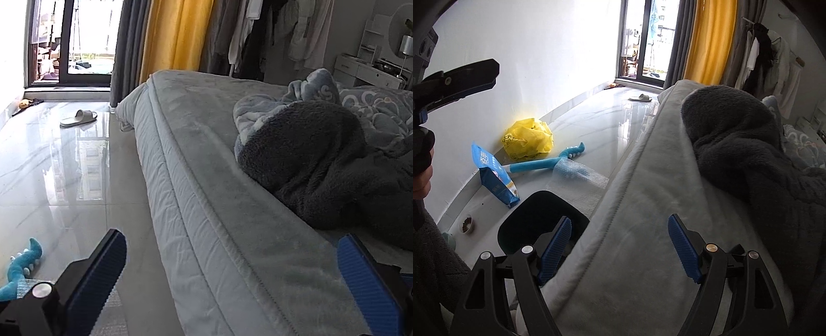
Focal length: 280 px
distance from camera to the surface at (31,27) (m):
1.599
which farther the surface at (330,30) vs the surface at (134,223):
surface at (330,30)
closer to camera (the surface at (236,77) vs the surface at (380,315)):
surface at (380,315)
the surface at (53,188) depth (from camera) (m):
1.044
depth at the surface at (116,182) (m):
1.172
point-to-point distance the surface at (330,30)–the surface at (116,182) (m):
2.230
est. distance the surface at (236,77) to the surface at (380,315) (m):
1.940
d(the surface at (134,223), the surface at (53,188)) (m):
0.402
